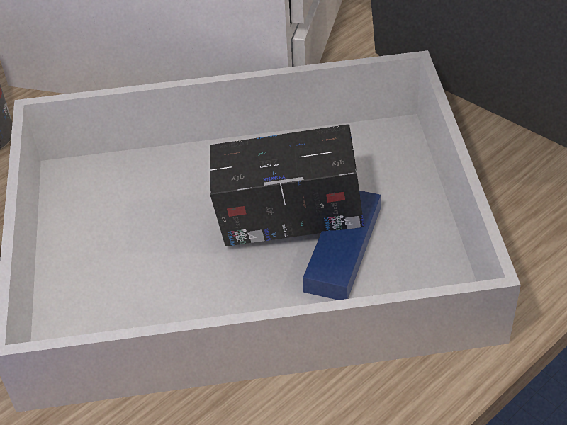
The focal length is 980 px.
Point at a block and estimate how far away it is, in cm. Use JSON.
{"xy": [341, 254], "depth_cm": 84.3}
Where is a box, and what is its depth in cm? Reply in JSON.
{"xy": [285, 185], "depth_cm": 81.9}
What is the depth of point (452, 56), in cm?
97.7
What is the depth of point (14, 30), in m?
1.00
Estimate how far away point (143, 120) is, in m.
0.95
